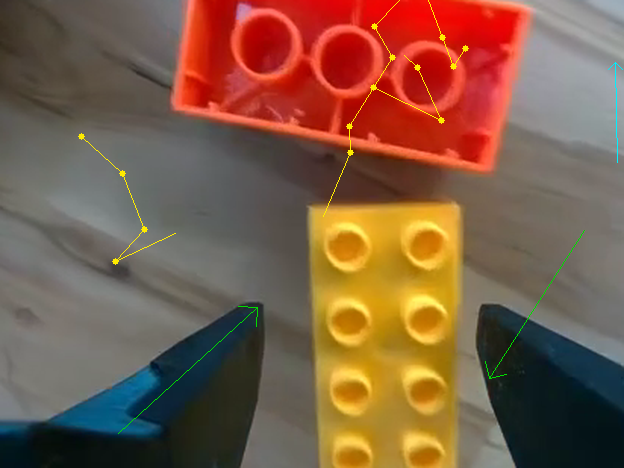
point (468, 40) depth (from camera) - 95 mm.
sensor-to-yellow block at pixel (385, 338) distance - 105 mm.
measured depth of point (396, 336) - 104 mm.
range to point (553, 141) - 115 mm.
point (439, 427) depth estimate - 108 mm.
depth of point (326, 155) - 120 mm.
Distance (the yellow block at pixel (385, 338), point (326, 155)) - 46 mm.
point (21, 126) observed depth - 124 mm.
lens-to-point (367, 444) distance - 108 mm.
